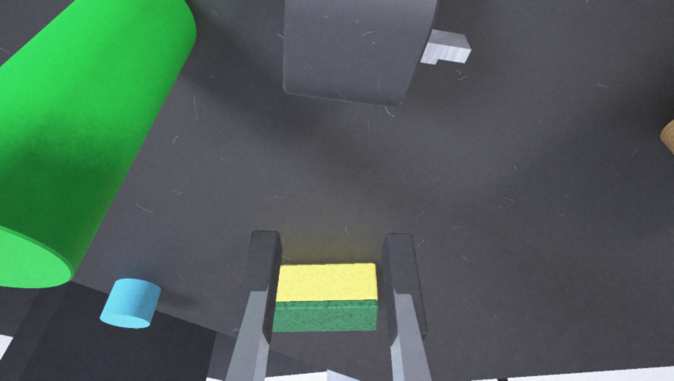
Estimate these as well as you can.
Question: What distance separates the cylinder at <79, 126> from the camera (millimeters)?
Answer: around 67 mm

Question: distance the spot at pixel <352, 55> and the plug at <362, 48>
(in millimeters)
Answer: around 3 mm

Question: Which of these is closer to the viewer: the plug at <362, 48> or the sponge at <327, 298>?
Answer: the plug

